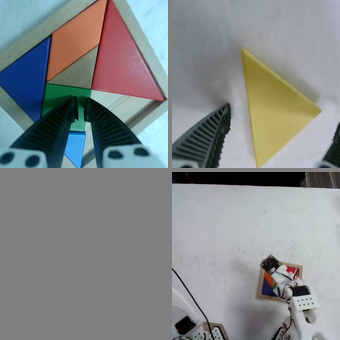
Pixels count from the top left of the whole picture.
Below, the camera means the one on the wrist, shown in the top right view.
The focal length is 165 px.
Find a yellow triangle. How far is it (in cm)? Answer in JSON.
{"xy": [276, 106], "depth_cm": 12.0}
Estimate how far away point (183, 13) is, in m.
0.10
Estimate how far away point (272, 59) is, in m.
0.11
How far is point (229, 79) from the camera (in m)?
0.11
